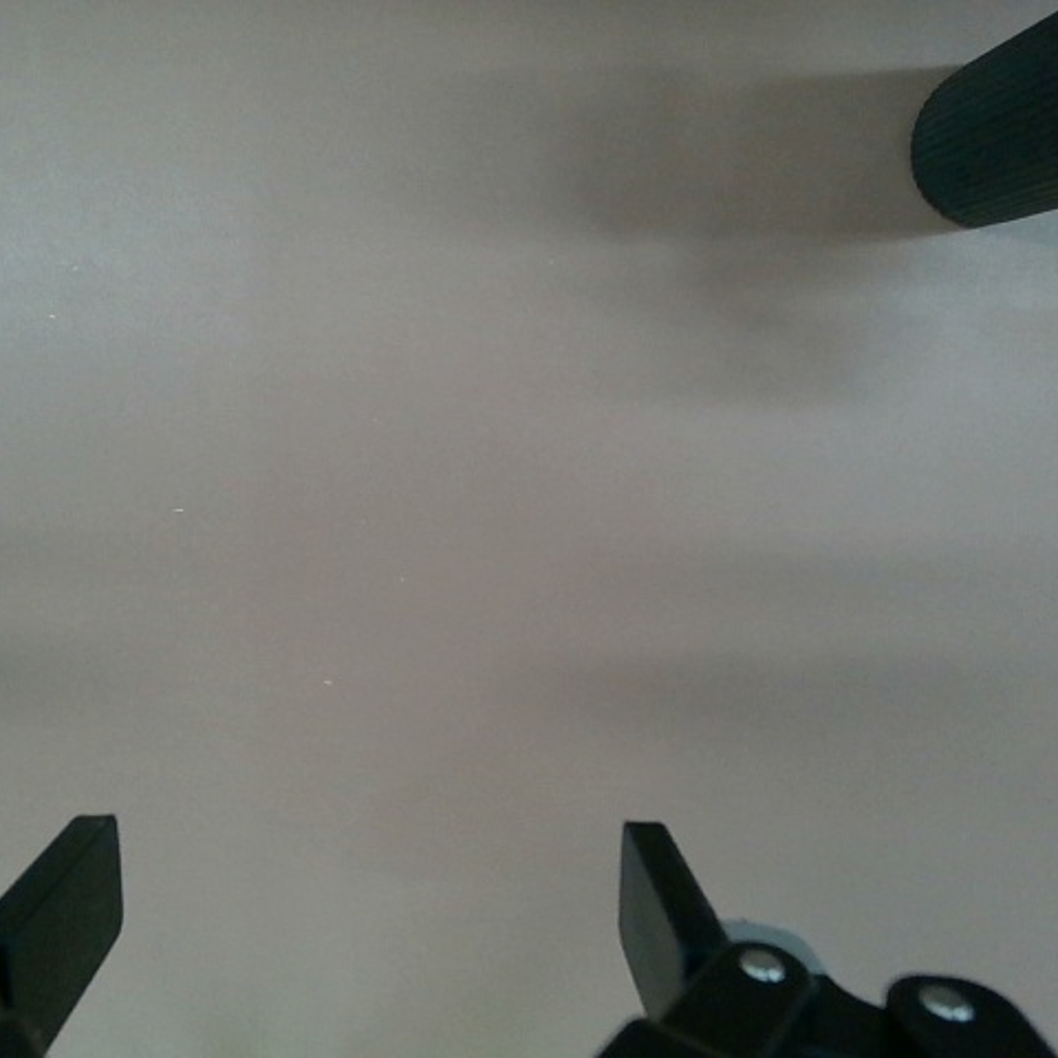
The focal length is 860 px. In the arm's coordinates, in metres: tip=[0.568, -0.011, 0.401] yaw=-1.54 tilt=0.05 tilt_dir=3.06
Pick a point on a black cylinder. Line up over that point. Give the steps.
Black cylinder: at (1026, 133)
Going straight down, the gripper lands at: (415, 525)
Error right in the image ≈ 0.294 m
Error up in the image ≈ 0.203 m
Image right, in the arm's axes = (cos(yaw), sin(yaw)) = (cos(-1.54), sin(-1.54)) = (0.031, -1.000)
Image up, in the arm's axes = (-sin(yaw), cos(yaw)) = (1.000, 0.031)
Move = error right × image right + error up × image up = 0.294 × (0.031, -1.000) + 0.203 × (1.000, 0.031) = (0.212, -0.288) m
Target = tip + move = (0.568, -0.011) + (0.212, -0.288) = (0.780, -0.299) m
Distance to move = √(0.212² + (-0.288)²) = 0.358 m
Lined up to begin with (within 0.02 m)? 0.358 ≥ 0.02, so no
